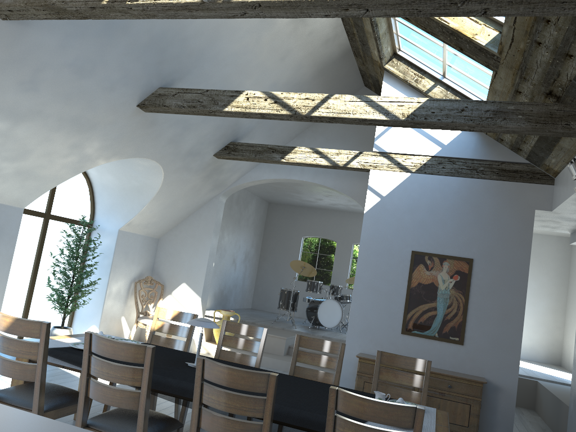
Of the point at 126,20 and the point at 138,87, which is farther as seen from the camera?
the point at 138,87

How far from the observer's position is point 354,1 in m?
2.83

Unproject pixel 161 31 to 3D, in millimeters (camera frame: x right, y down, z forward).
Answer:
(-1223, -1782, 4810)

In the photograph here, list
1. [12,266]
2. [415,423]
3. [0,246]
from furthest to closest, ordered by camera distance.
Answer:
[12,266] → [0,246] → [415,423]

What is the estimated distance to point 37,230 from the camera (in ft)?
22.6

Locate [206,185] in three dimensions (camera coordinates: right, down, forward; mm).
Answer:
(-1330, -498, 8104)

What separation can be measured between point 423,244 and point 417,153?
1.19 metres

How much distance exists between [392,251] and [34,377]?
175 inches

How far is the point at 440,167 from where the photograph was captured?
6.41 m

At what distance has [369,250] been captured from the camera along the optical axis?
6.49 metres

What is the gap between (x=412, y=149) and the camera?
6.53 metres

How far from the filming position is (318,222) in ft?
44.0

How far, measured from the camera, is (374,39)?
19.9ft

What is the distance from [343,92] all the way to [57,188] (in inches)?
180

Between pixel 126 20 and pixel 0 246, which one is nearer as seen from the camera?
pixel 126 20

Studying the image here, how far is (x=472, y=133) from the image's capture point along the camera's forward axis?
6348 mm

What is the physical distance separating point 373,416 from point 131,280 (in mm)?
6549

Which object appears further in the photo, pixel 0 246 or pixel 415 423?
pixel 0 246

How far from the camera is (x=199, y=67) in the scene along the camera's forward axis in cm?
556

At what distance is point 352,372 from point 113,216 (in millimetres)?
4321

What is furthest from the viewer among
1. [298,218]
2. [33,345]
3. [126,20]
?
[298,218]

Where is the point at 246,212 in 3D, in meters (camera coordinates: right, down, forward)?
(-1.05, -0.08, 12.49)

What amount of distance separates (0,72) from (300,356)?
3.57 meters
